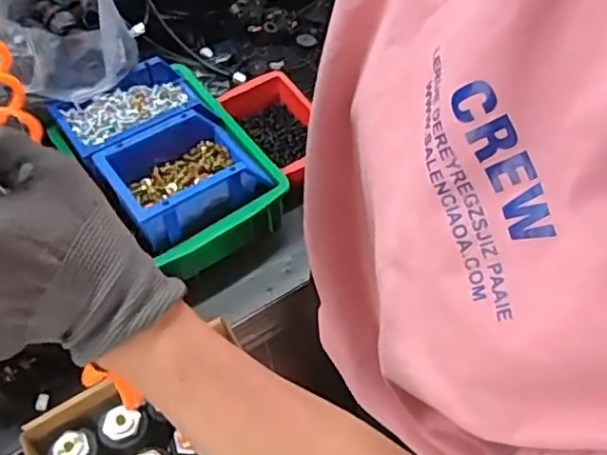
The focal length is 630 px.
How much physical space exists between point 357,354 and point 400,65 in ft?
0.63

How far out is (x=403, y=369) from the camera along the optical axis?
32.8 cm

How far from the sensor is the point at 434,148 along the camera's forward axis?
254 mm

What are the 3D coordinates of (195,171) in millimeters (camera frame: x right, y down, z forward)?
(-115, -59, 676)

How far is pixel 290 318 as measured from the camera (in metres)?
0.73

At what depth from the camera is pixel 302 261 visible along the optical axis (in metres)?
0.70

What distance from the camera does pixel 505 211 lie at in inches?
9.53

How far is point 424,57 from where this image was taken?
0.27 m

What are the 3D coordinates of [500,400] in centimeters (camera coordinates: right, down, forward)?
(7.8, 6.8, 25.1)

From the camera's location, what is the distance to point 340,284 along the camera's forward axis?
388mm

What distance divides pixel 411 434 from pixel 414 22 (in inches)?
10.01

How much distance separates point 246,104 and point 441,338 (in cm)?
57.0

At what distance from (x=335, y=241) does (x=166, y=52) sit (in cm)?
50.4

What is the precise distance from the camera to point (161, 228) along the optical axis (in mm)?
631

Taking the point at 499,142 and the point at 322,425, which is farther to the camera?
the point at 322,425

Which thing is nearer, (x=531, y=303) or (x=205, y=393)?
(x=531, y=303)

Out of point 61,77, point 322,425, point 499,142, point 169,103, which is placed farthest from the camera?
point 169,103

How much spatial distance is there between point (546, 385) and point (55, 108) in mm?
605

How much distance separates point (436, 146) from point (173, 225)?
0.42 m

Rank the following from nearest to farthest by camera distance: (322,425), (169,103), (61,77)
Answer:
(322,425) → (61,77) → (169,103)

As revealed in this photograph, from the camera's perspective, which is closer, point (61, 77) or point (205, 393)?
point (205, 393)

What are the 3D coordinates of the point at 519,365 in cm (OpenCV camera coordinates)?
(8.1, 5.2, 23.7)

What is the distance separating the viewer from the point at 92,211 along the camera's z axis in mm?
278
